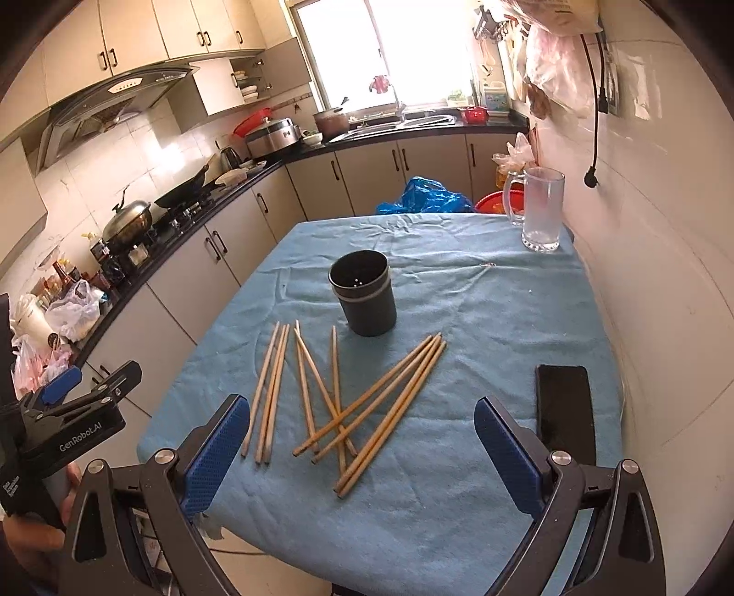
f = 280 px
The camera is separated from point (166, 453) by 6.6 cm.
Seen from the camera, point (224, 463) lies at a depth of 8.7 cm.
Looking at point (248, 505) and point (471, 226), the camera sits closer to point (248, 505).
Of point (475, 437) and point (481, 363), the lower depth value goes to point (475, 437).
Along the camera's viewing axis, point (407, 116) is 151.2 cm out.
